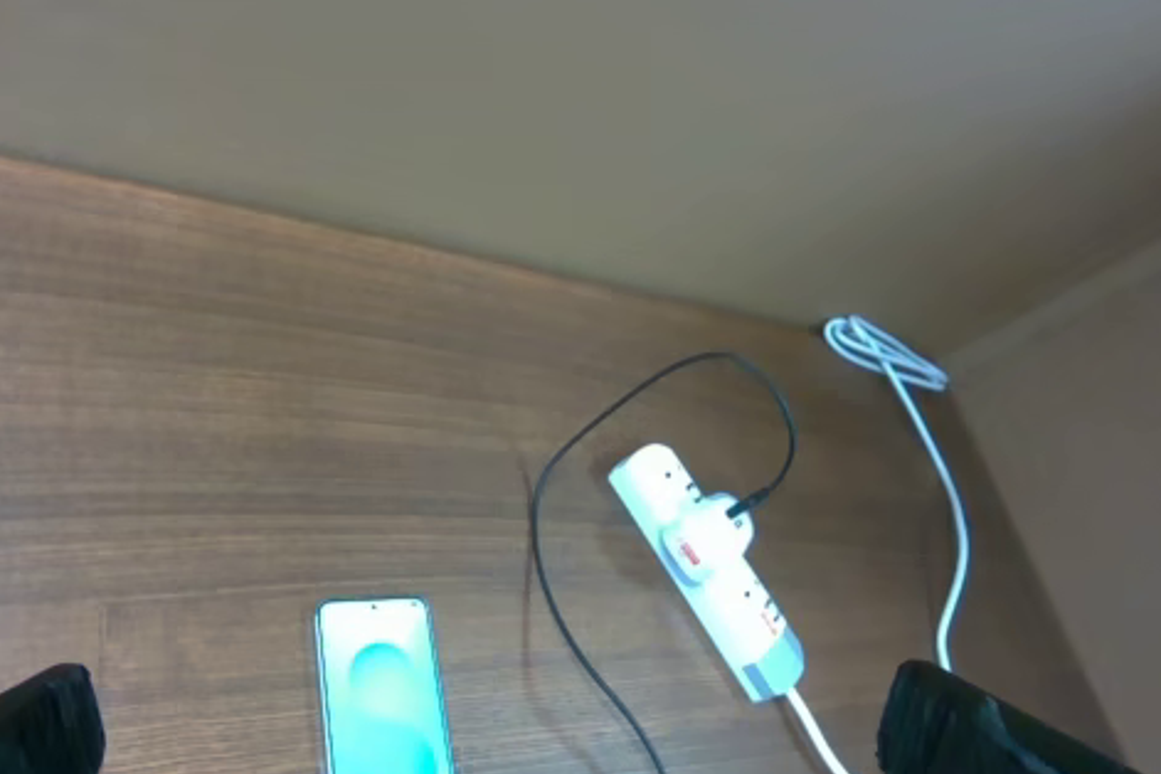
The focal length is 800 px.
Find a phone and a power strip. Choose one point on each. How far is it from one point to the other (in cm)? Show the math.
Phone: pixel (385, 725), depth ≈ 44.2 cm
Power strip: pixel (730, 602), depth ≈ 59.5 cm
Offset across the image ≈ 24.0 cm
Depth offset = 59.5 - 44.2 = 15.3 cm
Straight-line distance = sqrt(offset across the image^2 + depth offset^2) = sqrt(24.0^2 + 15.3^2) = 28.5 cm
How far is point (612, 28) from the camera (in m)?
0.49
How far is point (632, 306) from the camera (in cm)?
74.5
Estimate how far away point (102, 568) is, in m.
0.41
